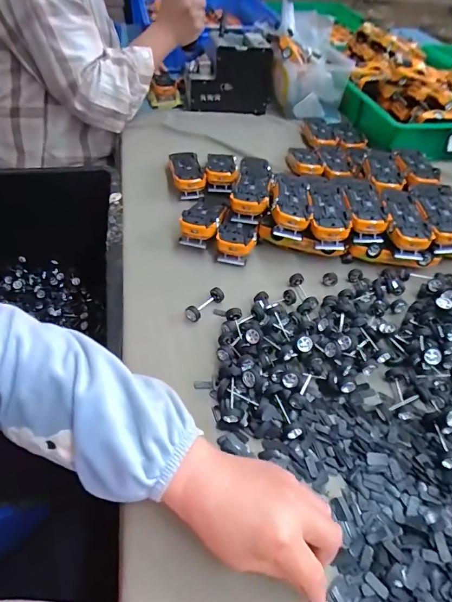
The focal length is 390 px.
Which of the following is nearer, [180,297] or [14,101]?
[180,297]

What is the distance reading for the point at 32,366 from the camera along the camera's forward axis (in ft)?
0.97

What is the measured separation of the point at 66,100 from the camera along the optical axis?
743 mm

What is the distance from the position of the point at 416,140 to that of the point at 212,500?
2.543ft

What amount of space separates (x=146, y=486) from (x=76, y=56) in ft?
2.31

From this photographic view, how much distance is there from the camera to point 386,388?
0.44 metres

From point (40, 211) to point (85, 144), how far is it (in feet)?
0.69

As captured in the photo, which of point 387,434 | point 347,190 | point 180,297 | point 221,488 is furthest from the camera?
point 347,190

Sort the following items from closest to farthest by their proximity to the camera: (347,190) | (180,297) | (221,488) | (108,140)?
1. (221,488)
2. (180,297)
3. (347,190)
4. (108,140)

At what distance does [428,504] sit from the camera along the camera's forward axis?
34.5 centimetres

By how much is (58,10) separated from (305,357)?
26.12 inches

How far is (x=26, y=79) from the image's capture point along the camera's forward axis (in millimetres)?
747

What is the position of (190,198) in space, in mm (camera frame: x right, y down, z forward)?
(-59, -168, 646)

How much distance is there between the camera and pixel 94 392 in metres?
0.29

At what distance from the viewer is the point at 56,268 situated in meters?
0.83

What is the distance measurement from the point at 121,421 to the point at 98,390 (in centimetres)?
2.9

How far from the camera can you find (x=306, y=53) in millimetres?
886

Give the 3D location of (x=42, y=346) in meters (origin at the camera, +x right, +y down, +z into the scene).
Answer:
(-0.145, 0.036, 0.308)

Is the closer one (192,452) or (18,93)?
(192,452)

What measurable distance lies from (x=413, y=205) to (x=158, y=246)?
37.4cm

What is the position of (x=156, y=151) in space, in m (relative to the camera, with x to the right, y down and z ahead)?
(-0.138, -0.298, 0.780)

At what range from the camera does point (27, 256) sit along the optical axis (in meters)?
0.81
